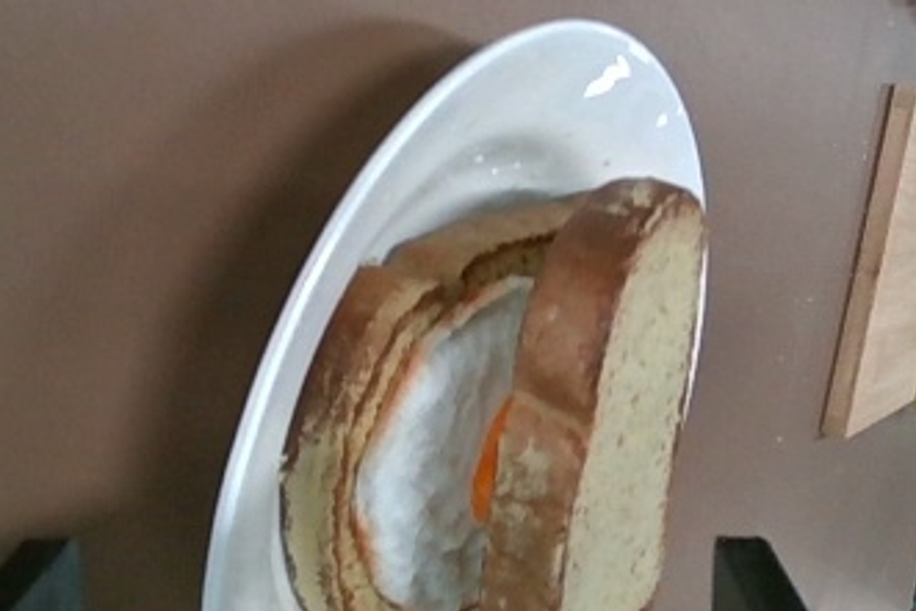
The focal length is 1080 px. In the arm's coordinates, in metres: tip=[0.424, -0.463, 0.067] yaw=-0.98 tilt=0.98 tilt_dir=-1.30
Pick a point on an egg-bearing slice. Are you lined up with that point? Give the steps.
Egg-bearing slice: pixel (405, 449)
Spot straight below the gripper: (226, 475)
Offset right in the image ≈ 0.056 m
Offset up in the image ≈ -0.030 m (as if seen from straight overhead; perspective puts the point's pixel above the landing spot)
Image right, in the arm's axes = (cos(yaw), sin(yaw)) = (cos(-0.98), sin(-0.98)) = (0.557, -0.830)
Image up, in the arm's axes = (-sin(yaw), cos(yaw)) = (0.830, 0.557)
Move = offset right × image right + offset up × image up = 0.056 × (0.557, -0.830) + (-0.030) × (0.830, 0.557) = (0.006, -0.063) m
Goal = tip + move = (0.424, -0.463) + (0.006, -0.063) = (0.430, -0.526) m
Distance to move = √(0.006² + (-0.063)²) = 0.063 m
Lined up (within 0.02 m)? 0.063 ≥ 0.02, so no
